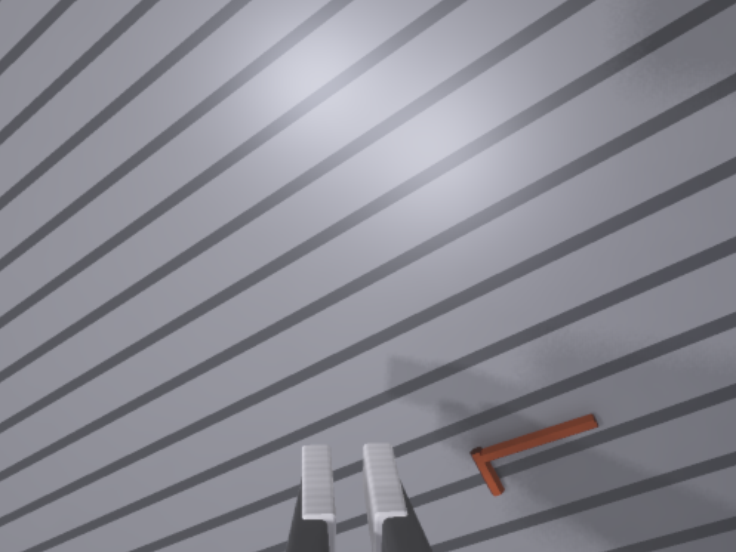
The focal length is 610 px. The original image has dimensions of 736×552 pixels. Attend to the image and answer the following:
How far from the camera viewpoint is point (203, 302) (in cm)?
21.8

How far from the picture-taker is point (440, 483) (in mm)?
211

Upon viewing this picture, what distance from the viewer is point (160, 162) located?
208mm

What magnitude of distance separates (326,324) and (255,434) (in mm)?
55

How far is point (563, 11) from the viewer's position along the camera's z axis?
0.540ft

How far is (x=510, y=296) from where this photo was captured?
0.188 metres

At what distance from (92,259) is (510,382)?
0.158m

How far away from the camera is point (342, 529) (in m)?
0.227

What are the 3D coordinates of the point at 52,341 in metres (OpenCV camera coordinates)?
(-0.129, 0.027, 0.242)

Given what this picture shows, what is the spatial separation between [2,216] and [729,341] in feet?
0.836

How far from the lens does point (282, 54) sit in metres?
0.187

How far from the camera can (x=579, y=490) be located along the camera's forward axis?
19.9cm

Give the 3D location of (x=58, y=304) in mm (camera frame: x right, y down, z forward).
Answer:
(-124, 11, 237)

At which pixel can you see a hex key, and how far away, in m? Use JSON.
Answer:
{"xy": [523, 444], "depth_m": 0.195}

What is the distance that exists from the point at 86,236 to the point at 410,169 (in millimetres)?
127
